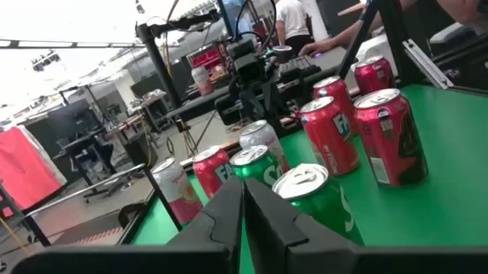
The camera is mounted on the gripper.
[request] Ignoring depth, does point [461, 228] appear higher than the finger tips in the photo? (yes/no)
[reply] no
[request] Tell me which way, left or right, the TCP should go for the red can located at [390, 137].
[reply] right
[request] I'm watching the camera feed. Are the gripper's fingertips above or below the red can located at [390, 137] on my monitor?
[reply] below
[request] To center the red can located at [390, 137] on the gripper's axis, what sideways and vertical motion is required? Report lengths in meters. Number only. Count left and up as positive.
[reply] -0.201, -0.057
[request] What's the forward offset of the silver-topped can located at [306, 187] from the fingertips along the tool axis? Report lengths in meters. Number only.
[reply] 0.111
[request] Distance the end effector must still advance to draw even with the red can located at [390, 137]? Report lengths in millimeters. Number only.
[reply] 222
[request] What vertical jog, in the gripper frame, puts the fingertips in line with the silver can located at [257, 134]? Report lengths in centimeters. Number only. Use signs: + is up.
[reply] -9.7
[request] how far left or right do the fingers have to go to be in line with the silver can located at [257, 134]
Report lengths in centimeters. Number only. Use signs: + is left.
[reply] -5.8
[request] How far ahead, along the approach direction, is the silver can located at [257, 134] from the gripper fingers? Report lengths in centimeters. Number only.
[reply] 35.2
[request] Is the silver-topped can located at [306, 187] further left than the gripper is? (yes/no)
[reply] no
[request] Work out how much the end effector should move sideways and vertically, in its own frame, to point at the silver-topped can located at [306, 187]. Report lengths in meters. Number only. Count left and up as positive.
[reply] -0.065, -0.063
